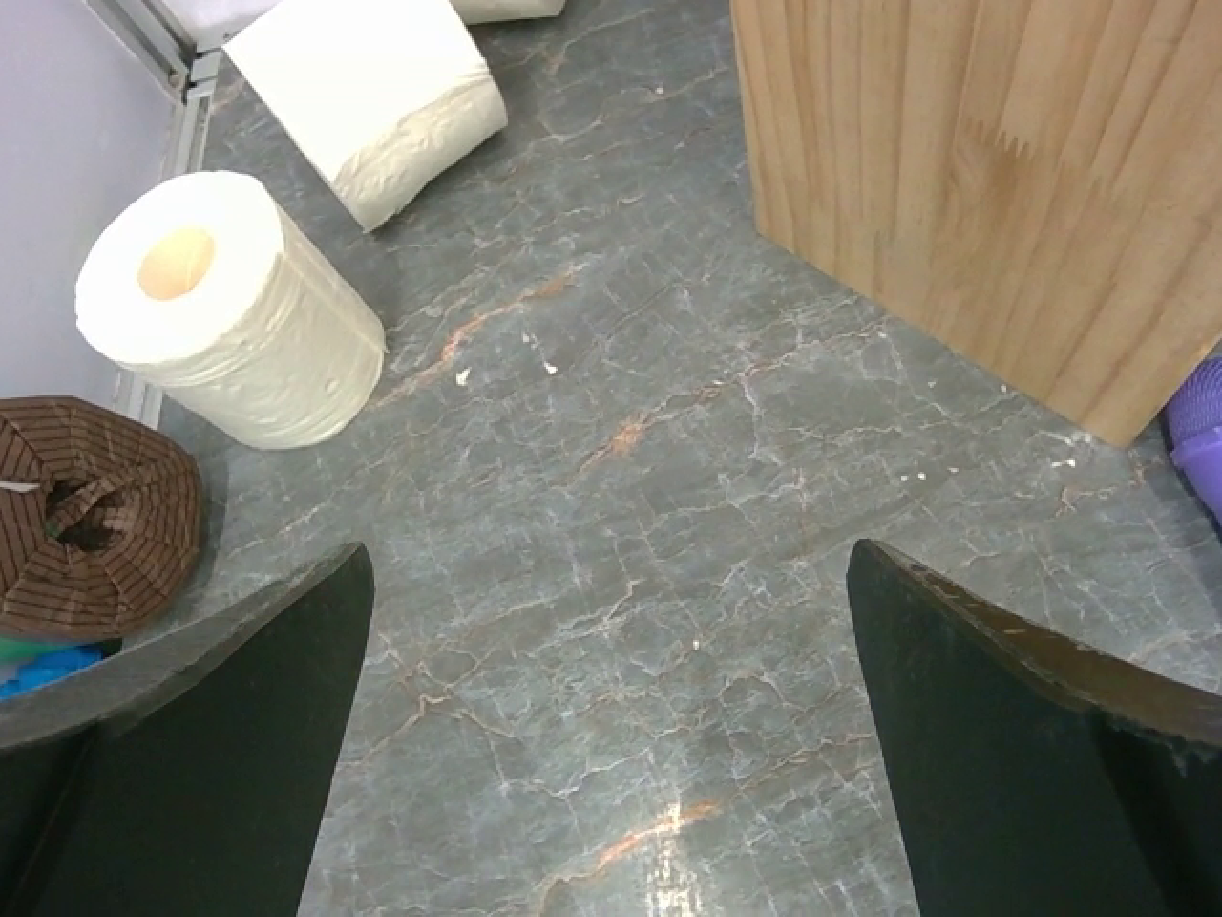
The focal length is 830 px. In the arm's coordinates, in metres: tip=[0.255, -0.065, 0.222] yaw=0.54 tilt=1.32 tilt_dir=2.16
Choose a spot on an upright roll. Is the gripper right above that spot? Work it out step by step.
Upright roll: pixel (228, 306)
Where the gripper would land: (726, 722)
Gap right in the picture ≈ -0.190 m
Gap up in the picture ≈ 0.162 m
Picture right, in the arm's axes = (cos(yaw), sin(yaw)) = (cos(0.54), sin(0.54)) = (0.858, 0.514)
Picture up, in the arm's axes = (-sin(yaw), cos(yaw)) = (-0.514, 0.858)
Move = gap right × picture right + gap up × picture up = -0.190 × (0.858, 0.514) + 0.162 × (-0.514, 0.858) = (-0.246, 0.041) m
Goal = tip + move = (0.255, -0.065) + (-0.246, 0.041) = (0.009, -0.024) m
Length of the move = √((-0.246)² + 0.041²) = 0.249 m
Lined up (within 0.02 m)? 0.249 ≥ 0.02, so no
